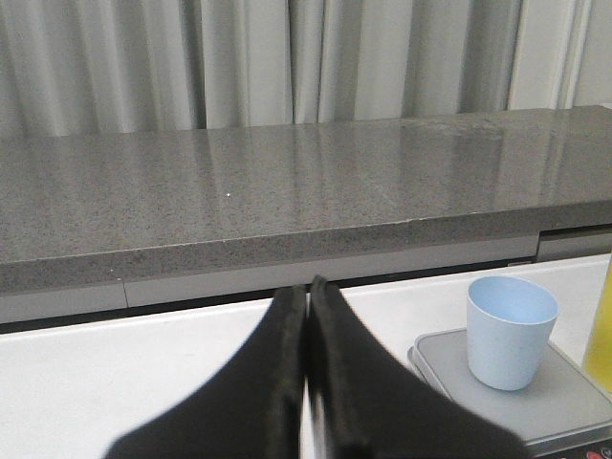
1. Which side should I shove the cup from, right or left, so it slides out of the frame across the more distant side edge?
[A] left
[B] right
[B] right
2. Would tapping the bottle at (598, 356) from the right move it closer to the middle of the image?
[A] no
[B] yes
[B] yes
